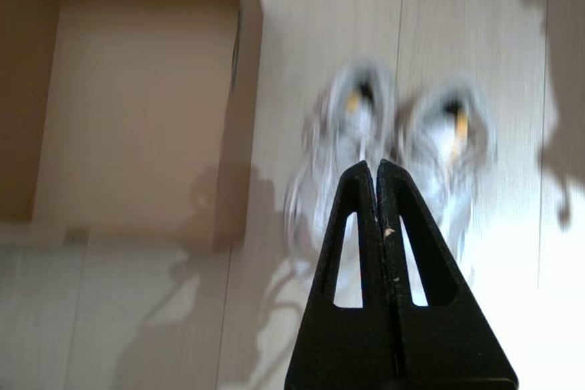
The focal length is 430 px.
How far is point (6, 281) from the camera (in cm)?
59.5
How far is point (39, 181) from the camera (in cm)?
60.5
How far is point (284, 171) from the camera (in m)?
0.59
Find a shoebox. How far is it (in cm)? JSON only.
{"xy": [83, 106], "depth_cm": 61.5}
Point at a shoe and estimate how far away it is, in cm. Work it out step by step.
Pixel: (352, 116)
Opposite edges: (287, 242), (385, 67)
Apparent size = sqrt((385 - 287)^2 + (242 - 67)^2) = 201 px
Actual size: about 24.5 cm
Depth = focal length * actual size / apparent size = 430 * 24.5 / 201 = 52.4 cm
